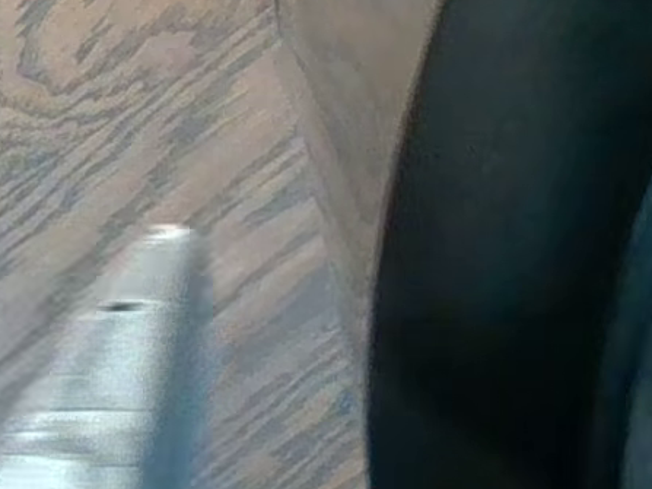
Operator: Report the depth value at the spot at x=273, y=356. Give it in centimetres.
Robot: Roughly 44.3 centimetres.
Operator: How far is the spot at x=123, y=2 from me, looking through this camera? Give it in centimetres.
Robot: Roughly 37.9 centimetres.
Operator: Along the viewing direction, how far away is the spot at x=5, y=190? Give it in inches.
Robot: Roughly 15.9 inches.
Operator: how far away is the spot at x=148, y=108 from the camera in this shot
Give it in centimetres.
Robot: Roughly 39.5 centimetres.
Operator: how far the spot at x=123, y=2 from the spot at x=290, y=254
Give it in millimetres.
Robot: Roughly 127 millimetres.
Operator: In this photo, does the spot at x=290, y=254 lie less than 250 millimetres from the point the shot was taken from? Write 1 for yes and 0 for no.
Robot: 0
